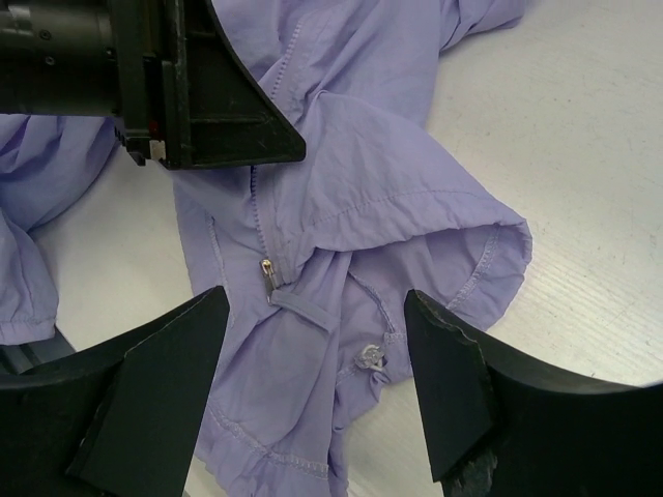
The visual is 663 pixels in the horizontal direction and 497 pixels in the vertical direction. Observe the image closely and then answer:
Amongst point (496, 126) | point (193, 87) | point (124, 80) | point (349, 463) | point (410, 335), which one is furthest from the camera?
point (496, 126)

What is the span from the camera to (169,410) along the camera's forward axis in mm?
100

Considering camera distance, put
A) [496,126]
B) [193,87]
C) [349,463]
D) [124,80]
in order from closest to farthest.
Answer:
[124,80] → [193,87] → [349,463] → [496,126]

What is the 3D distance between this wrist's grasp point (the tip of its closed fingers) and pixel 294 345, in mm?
93

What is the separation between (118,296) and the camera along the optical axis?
0.283 m

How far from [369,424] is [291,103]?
0.204 meters

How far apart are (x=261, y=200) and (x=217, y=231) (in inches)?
1.74

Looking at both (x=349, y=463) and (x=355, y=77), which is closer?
(x=349, y=463)

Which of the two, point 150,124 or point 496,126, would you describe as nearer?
point 150,124

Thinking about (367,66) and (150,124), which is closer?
(150,124)

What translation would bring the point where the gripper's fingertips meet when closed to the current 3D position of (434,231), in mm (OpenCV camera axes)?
(62, -29, 72)

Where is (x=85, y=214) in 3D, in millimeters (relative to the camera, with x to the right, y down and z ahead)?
(-194, -31, 316)

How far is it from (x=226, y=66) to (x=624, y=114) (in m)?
0.251

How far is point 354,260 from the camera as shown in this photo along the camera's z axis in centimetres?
24.8

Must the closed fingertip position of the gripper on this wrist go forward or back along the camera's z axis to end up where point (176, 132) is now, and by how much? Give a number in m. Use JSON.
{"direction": "forward", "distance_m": 0.039}

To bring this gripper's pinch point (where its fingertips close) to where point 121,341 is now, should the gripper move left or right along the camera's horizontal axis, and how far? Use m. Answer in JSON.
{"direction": "left", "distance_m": 0.043}

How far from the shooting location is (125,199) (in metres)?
0.314

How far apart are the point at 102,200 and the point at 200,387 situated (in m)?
0.255

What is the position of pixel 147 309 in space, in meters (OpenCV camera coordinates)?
(-0.125, 0.037, 0.275)

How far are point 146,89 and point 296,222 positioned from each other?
0.108 metres

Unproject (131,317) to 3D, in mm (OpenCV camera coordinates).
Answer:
(-137, 43, 275)

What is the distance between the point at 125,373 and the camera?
78 millimetres

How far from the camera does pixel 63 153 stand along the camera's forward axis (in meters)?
0.297

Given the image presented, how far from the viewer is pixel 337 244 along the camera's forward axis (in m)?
0.234

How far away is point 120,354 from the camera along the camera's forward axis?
85 mm

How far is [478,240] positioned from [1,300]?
0.299m

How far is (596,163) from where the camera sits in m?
0.253
